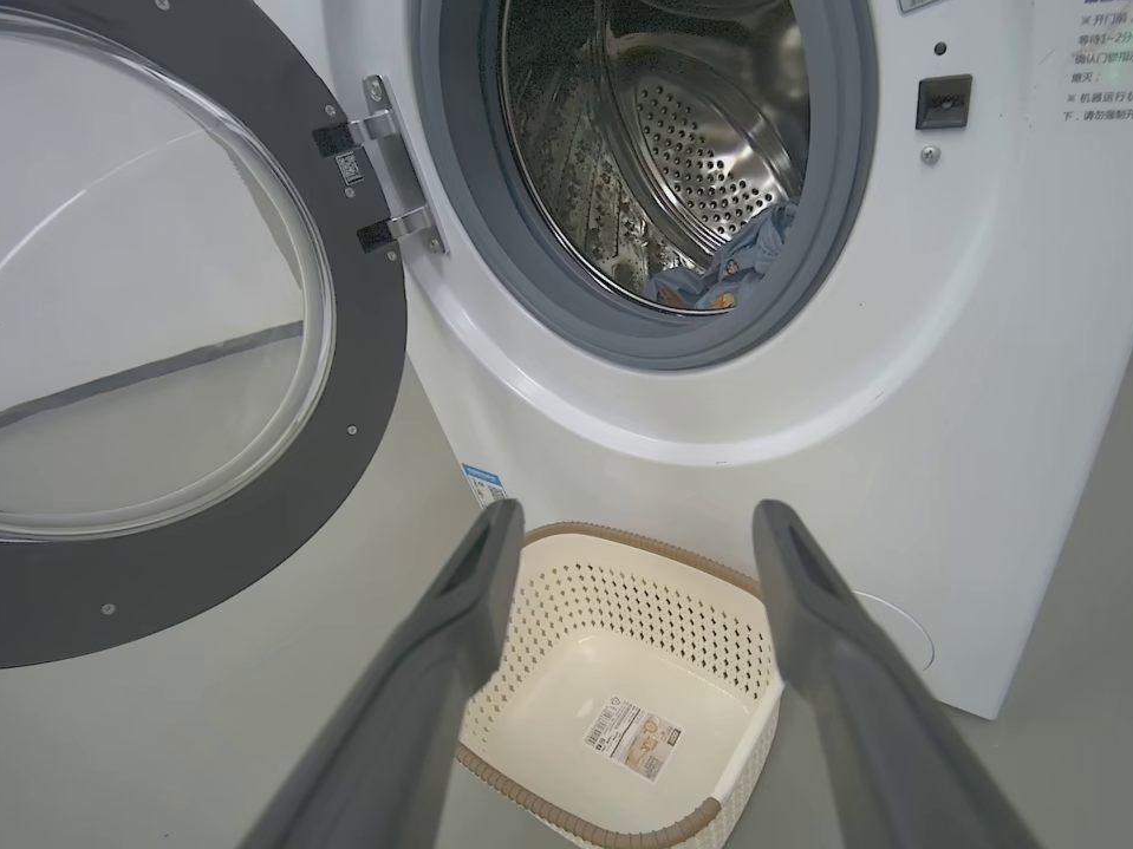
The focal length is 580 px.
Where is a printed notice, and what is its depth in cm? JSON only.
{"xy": [633, 735], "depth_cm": 49.8}
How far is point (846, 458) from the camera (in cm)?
36.8
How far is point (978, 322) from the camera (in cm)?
27.7
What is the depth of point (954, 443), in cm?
32.0
